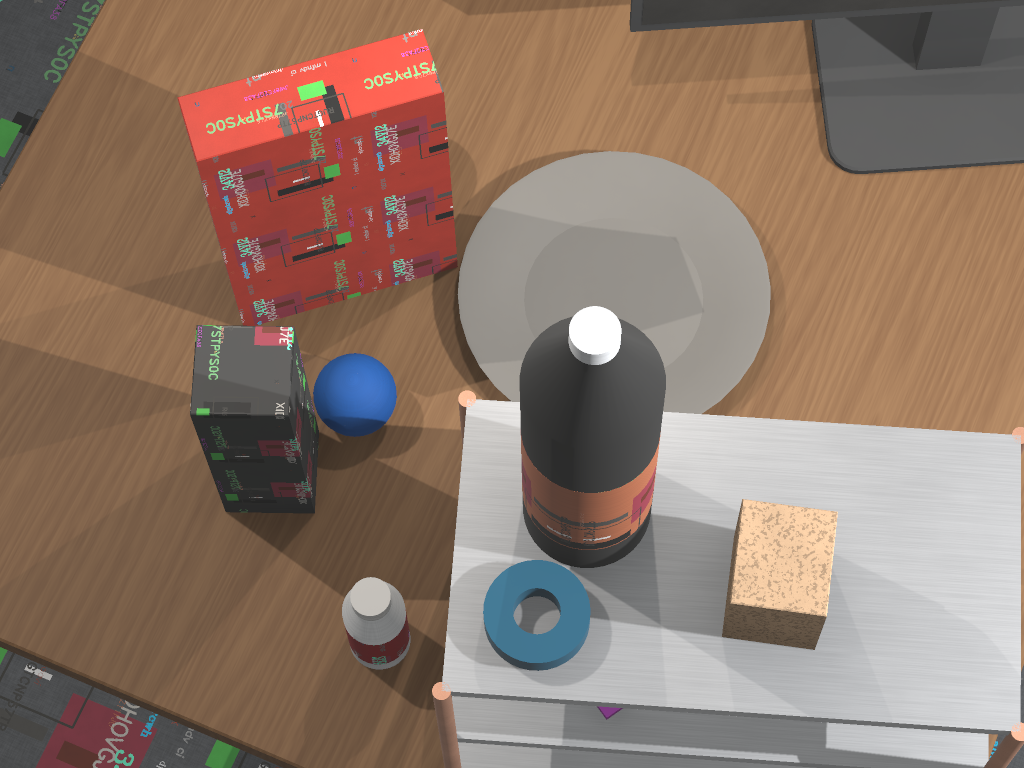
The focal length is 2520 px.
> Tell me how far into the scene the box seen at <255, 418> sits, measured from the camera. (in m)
About 1.82 meters.
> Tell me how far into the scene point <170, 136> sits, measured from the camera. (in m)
About 2.14 meters.
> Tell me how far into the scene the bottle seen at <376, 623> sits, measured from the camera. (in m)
About 1.88 meters.
